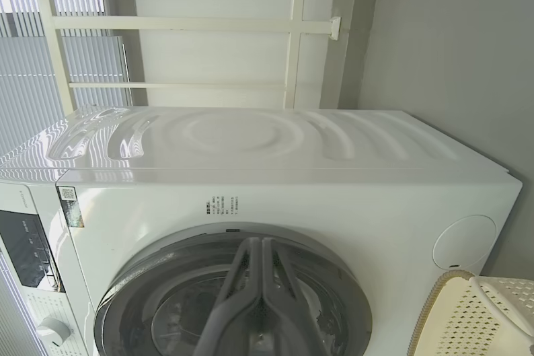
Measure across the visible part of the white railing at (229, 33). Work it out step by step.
Actual size ≈ 88.7 cm
Endpoints: (44, 33), (337, 33)
Apparent size = 337 − 44 = 293 px
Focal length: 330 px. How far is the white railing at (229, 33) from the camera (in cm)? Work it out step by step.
Distance = focal length × actual size ÷ apparent size = 330 × 88.7 ÷ 293 = 99.9 cm
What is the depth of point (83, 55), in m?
1.06
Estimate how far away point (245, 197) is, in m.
0.45
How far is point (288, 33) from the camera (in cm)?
108.0
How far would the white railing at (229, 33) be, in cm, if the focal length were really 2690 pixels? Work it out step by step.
Distance = focal length × actual size ÷ apparent size = 2690 × 88.7 ÷ 293 = 814.3 cm
